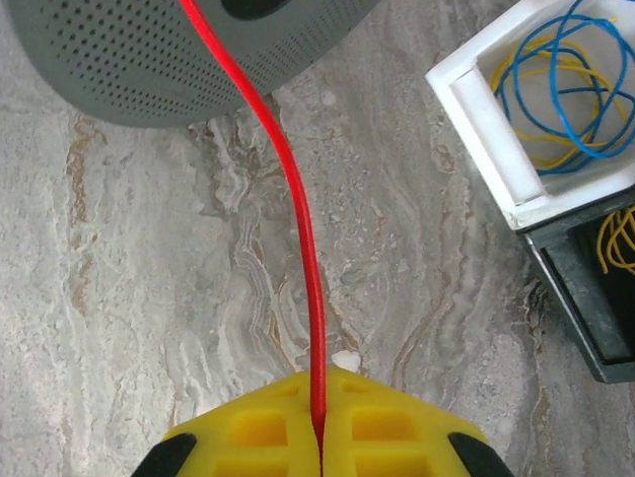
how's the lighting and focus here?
Fairly even light, mostly sharp
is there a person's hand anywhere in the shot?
No, there's no hand in view.
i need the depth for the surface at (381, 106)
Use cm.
28.1
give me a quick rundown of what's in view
Yellow gripper fingers at the bottom hold a red cable that runs up over a grey perforated object at the top left. On the right, a white container holds blue and yellow wire, and a black one next to it has more yellow wire. Everything sits on a grey-brown marbled surface.
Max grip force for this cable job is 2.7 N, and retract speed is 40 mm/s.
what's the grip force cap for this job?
The grip force cap is 2.7 N.
